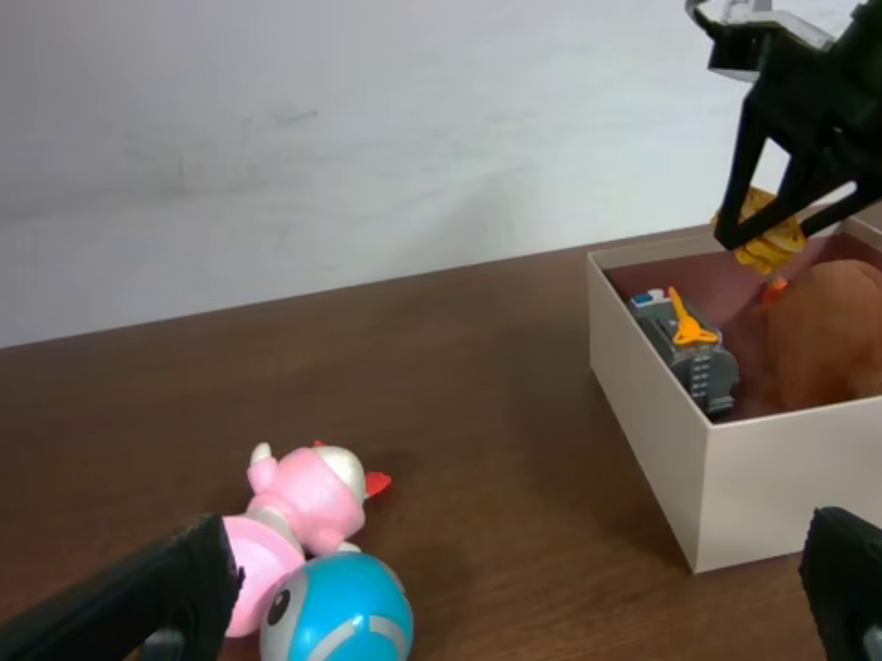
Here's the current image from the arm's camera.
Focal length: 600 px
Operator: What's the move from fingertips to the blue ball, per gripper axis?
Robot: 0.069 meters to the left, 0.120 meters down and 0.080 meters forward
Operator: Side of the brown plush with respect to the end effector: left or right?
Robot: right
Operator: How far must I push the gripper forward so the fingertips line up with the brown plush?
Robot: 0.226 meters
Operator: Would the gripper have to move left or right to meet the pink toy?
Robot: left
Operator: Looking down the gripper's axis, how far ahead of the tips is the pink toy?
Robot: 0.167 meters
